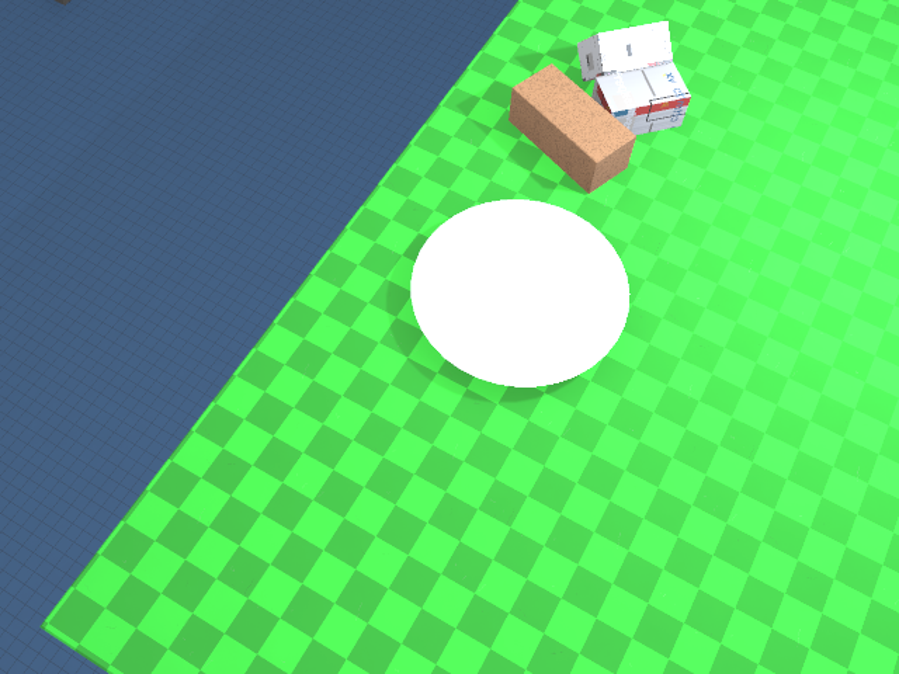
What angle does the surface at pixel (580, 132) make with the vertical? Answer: roughly 90°
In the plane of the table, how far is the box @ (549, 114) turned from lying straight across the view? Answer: roughly 51°
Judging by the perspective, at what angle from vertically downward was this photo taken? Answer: roughly 28°
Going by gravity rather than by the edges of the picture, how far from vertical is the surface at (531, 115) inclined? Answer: roughly 1°
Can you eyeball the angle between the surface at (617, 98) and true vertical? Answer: roughly 90°
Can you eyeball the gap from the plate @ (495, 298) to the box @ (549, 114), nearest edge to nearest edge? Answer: roughly 4.6 cm
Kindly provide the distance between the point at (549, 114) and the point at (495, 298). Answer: roughly 21.9 cm
